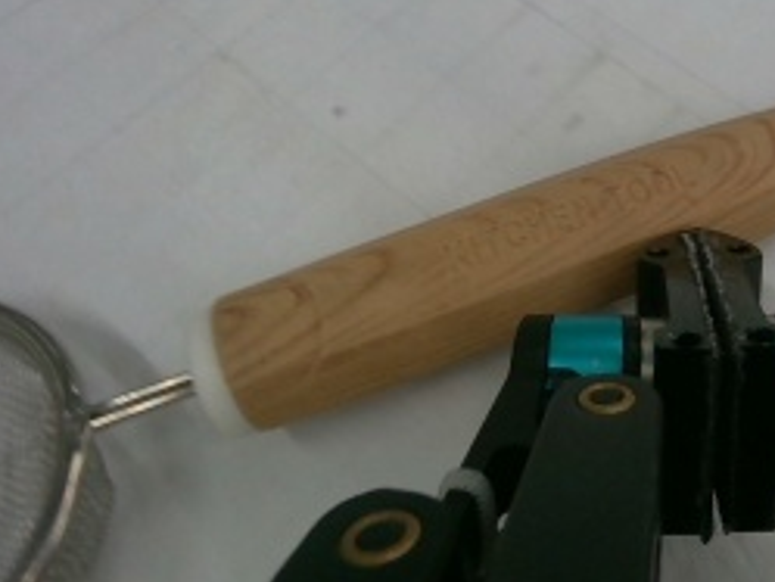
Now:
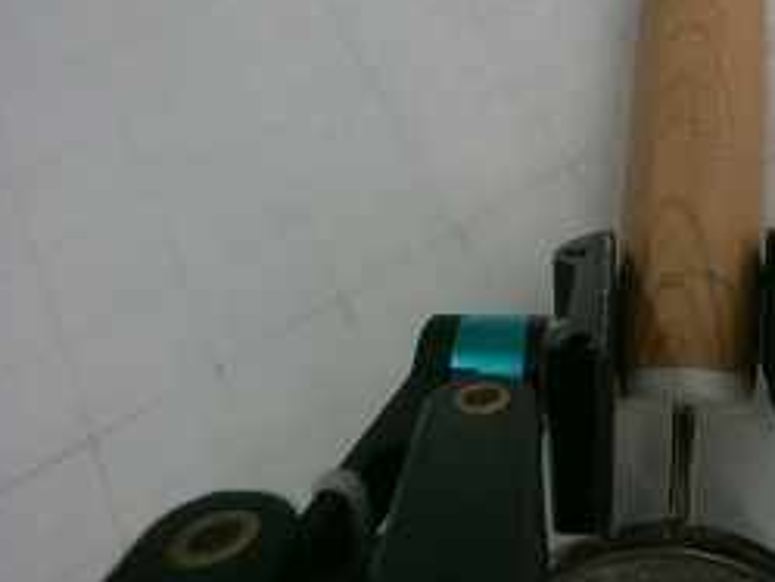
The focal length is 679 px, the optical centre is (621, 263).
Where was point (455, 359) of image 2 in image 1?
on the gripper
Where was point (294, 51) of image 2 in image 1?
out of view
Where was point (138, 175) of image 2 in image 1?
out of view
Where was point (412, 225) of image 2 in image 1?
out of view
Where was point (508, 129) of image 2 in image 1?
out of view
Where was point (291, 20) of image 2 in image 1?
out of view
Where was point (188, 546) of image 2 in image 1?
on the gripper
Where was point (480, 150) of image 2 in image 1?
out of view
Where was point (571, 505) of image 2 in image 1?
on the gripper
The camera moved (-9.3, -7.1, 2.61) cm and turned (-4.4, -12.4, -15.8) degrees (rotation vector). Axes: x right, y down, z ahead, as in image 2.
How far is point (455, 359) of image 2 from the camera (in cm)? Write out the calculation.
Match in image 1: it moves with the camera, so can't triangulate
Depth: about 7.5 cm
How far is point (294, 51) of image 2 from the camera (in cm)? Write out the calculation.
Match in image 1: out of view, so can't triangulate
Depth: about 13.9 cm
